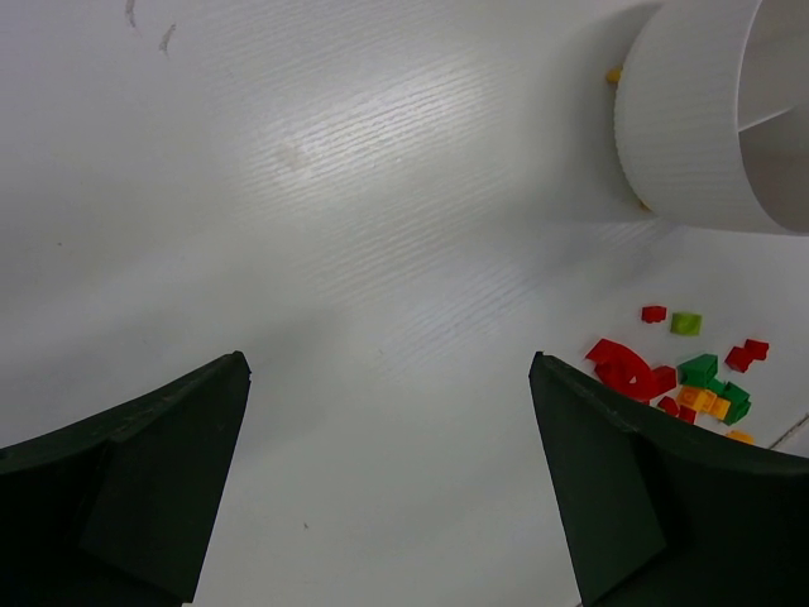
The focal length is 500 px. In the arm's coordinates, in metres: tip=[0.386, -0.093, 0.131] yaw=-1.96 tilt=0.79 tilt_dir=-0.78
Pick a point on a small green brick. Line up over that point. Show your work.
Small green brick: at (687, 323)
Going straight down, the gripper lands at: (310, 306)
Gap right in the image: about 0.282 m
Gap up in the image: about -0.030 m
Image right, in the arm's axes = (cos(yaw), sin(yaw)) = (cos(-1.96), sin(-1.96)) = (-0.379, -0.925)
Image up, in the arm's axes = (-sin(yaw), cos(yaw)) = (0.925, -0.379)
Move = gap right * image right + gap up * image up = 0.282 * (-0.379, -0.925) + (-0.030) * (0.925, -0.379) = (-0.135, -0.249) m
Goal = tip + move = (0.386, -0.093) + (-0.135, -0.249) = (0.251, -0.342) m
Length of the move = sqrt((-0.135)^2 + (-0.249)^2) = 0.283 m
Lined up to begin with (within 0.02 m)? 0.283 >= 0.02, so no
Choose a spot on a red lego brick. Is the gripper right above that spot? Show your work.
Red lego brick: at (652, 312)
Going straight down, the gripper lands at: (310, 306)
Gap right in the image: about 0.247 m
Gap up in the image: about -0.021 m
Image right, in the arm's axes = (cos(yaw), sin(yaw)) = (cos(-1.96), sin(-1.96)) = (-0.379, -0.925)
Image up, in the arm's axes = (-sin(yaw), cos(yaw)) = (0.925, -0.379)
Move = gap right * image right + gap up * image up = 0.247 * (-0.379, -0.925) + (-0.021) * (0.925, -0.379) = (-0.113, -0.221) m
Goal = tip + move = (0.386, -0.093) + (-0.113, -0.221) = (0.273, -0.314) m
Length of the move = sqrt((-0.113)^2 + (-0.221)^2) = 0.248 m
Lined up (within 0.02 m)? 0.248 >= 0.02, so no
